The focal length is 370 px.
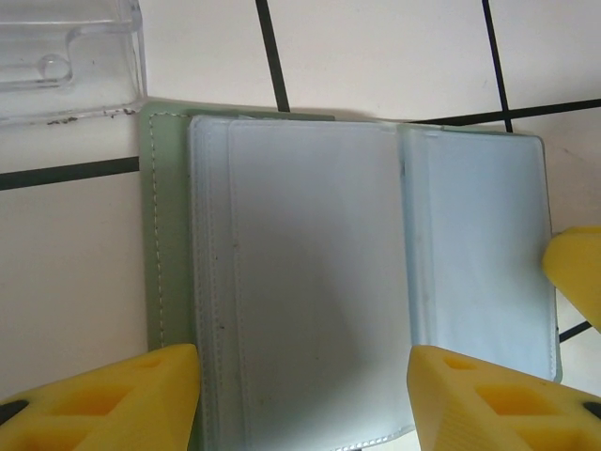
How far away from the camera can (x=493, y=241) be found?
139 mm

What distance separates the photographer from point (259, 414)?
0.10m

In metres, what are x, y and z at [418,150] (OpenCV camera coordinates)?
(0.041, -0.026, 0.128)

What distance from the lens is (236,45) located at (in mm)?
111

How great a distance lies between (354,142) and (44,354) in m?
0.10

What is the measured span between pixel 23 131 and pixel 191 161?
4.0cm

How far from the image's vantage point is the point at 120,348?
96mm

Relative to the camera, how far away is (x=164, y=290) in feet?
0.33

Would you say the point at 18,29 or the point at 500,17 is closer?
the point at 18,29

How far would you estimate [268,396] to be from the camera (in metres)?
0.10

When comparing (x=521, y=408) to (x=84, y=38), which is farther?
(x=84, y=38)

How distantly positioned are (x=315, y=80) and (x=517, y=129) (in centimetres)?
9.6

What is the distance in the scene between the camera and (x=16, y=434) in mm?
57

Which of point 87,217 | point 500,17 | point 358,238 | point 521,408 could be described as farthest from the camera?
point 500,17

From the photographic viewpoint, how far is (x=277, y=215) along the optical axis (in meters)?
0.10

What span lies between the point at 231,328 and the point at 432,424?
0.05 m

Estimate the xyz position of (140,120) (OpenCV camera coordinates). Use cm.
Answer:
(-4.3, -2.9, 10.0)

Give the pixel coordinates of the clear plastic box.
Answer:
(67, 56)
